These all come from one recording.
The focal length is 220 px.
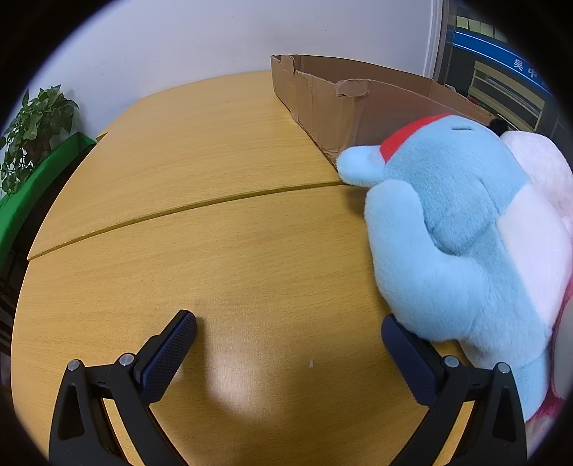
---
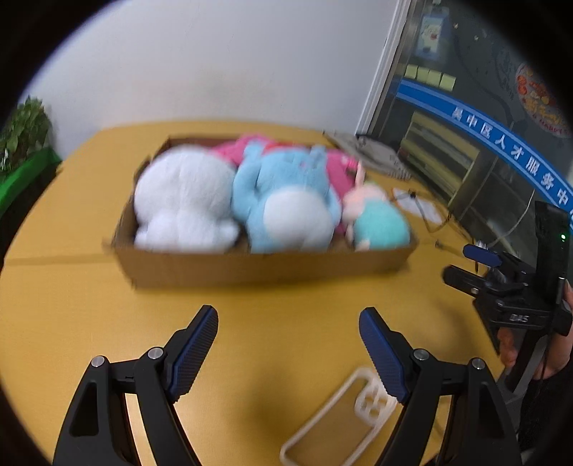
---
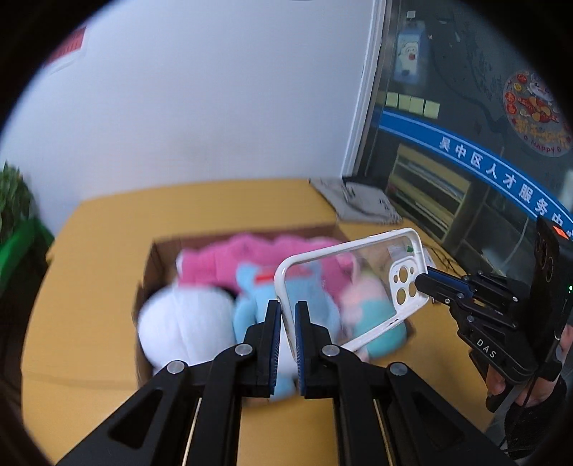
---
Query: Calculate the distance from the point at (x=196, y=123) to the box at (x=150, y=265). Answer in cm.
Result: 61.0 cm.
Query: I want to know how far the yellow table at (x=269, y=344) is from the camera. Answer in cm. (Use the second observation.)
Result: 24.5 cm.
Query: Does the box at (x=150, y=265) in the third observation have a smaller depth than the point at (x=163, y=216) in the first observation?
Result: No.
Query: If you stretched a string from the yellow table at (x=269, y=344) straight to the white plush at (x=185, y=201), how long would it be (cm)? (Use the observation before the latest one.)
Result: 19.8 cm.
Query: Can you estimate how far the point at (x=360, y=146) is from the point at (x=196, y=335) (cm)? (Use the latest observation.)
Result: 111.6 cm.
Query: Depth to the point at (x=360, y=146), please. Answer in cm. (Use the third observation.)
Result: 102.0 cm.
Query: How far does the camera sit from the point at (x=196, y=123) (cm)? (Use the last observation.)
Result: 69.7 cm.
